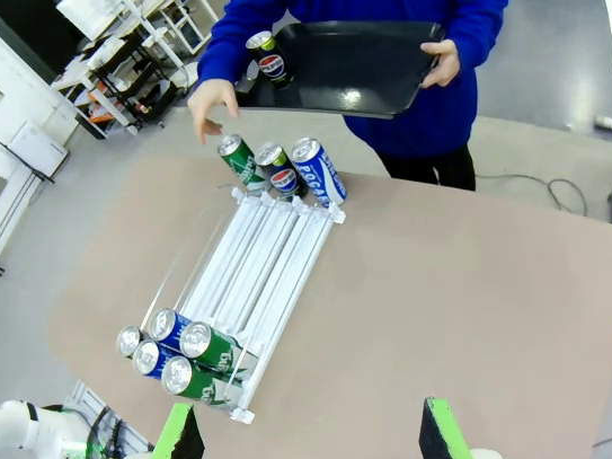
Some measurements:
If the hand sits mid-frame, which side of it, left or right, has more room to spare because of the blue hoodie? Answer: left
Is the blue hoodie closer to the right or left edge of the photo? Answer: right
